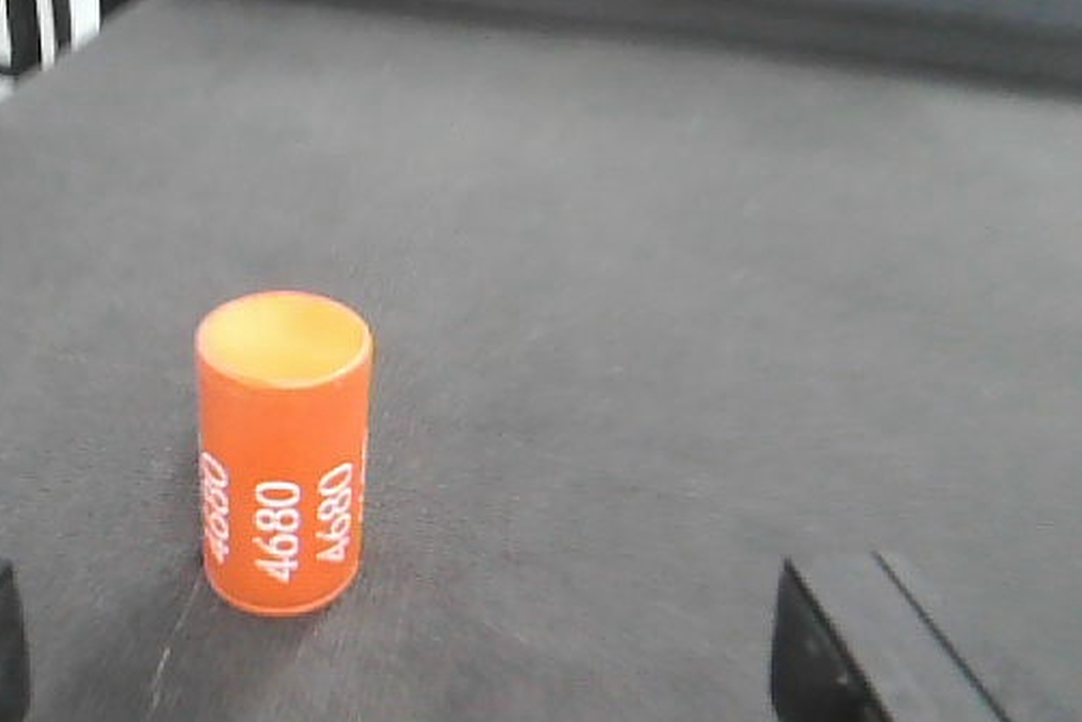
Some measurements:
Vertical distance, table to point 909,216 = 0.0 cm
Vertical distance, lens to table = 22.5 cm
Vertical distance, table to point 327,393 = 7.4 cm
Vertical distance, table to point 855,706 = 15.2 cm
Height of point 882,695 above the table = 15.6 cm
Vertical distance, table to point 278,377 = 7.8 cm
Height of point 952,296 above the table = 0.0 cm
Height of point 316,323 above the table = 7.8 cm
